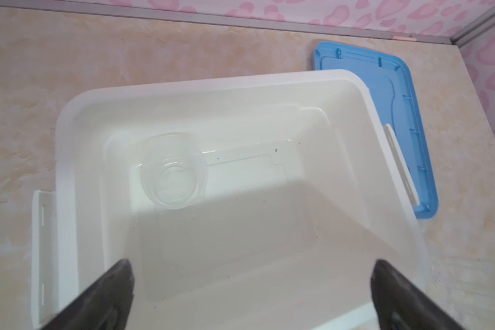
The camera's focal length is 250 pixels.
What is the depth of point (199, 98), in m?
0.253
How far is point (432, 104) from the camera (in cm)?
57.6
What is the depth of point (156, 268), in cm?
33.5
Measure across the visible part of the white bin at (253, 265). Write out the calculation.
Real size ≈ 34.1 cm
Edge pixels: (33, 233), (410, 203)
Size in the image = sqrt((410 - 33)^2 + (233 - 203)^2) = 378 px
